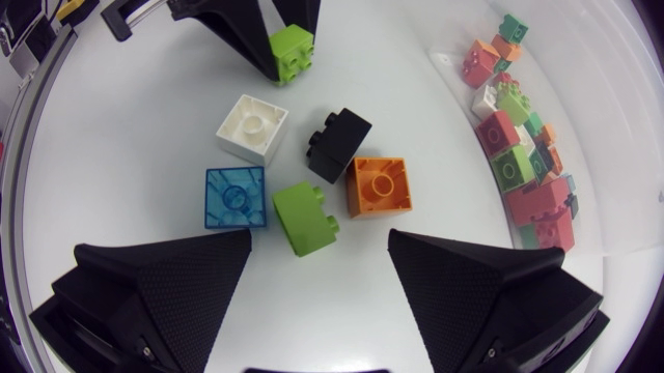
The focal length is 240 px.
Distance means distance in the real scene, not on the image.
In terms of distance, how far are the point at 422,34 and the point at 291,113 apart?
0.197 meters

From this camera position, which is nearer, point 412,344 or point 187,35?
point 412,344

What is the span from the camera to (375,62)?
7.47 inches

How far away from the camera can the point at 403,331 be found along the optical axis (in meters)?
0.120

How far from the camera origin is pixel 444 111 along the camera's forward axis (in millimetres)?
185

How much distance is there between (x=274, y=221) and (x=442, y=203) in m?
0.116

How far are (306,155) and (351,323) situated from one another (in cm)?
10.8

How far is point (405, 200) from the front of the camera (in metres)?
0.128

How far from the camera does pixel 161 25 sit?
0.176m

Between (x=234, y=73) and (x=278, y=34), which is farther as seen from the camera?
(x=234, y=73)

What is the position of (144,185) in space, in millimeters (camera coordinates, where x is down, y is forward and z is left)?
(8, 125, 118)

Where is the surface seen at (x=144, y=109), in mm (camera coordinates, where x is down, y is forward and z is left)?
(-52, 142, 140)

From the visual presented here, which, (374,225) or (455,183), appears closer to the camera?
(374,225)

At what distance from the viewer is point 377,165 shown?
136 mm

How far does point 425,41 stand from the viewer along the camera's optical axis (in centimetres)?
21.9

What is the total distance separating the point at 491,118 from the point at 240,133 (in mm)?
194

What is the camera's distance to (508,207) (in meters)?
0.156

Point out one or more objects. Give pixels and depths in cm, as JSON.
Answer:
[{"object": "orange brick", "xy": [381, 184], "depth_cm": 13.5}, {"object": "green brick", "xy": [306, 219], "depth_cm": 10.6}]
